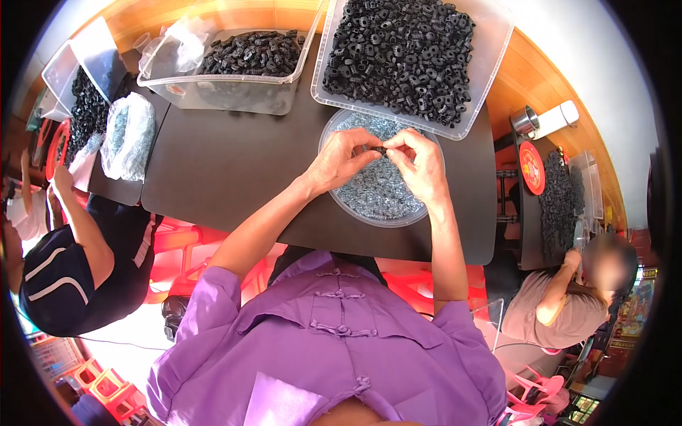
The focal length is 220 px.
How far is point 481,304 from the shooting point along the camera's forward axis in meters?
0.70

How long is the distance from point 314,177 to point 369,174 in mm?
122

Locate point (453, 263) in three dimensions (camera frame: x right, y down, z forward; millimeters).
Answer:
(187, 93, 288)

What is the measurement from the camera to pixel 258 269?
96.6 centimetres

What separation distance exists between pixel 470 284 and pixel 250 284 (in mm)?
1107

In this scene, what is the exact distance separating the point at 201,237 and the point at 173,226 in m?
0.17

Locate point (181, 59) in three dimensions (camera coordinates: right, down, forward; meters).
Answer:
(-0.377, -0.359, 0.357)

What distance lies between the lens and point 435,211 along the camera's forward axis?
27.2 centimetres

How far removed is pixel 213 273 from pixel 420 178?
311 mm

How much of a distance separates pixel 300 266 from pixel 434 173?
381 mm

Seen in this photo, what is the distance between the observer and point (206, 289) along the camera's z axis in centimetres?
23.8

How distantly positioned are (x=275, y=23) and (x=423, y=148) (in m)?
0.49

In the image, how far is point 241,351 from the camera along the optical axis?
168 mm

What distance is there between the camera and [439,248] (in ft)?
0.99

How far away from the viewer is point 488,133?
45.3 cm

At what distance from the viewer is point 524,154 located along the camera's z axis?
1.564 feet

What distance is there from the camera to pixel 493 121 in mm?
597

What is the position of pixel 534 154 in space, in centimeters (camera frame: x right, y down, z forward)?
(69.1, -16.4, 48.3)
